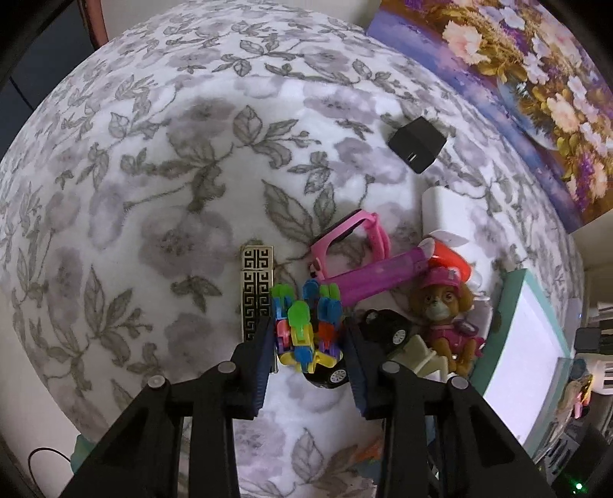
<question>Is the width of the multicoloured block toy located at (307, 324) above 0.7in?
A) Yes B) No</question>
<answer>A</answer>
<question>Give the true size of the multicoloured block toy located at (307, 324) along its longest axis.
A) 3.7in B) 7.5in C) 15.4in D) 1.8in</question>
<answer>D</answer>
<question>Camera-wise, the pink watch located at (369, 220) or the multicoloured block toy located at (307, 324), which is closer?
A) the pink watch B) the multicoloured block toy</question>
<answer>B</answer>
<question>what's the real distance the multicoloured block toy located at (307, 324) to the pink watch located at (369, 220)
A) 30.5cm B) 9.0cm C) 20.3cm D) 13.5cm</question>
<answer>B</answer>
